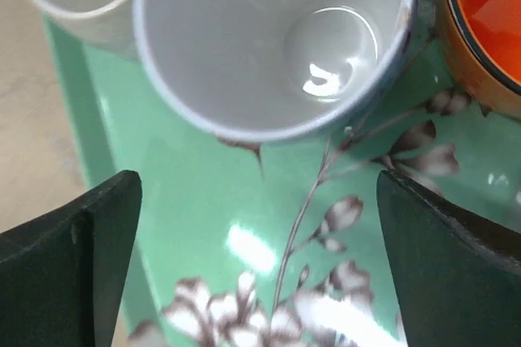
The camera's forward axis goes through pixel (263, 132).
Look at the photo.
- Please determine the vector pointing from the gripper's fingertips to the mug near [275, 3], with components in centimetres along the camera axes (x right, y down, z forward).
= (0.7, -7.2, 5.3)
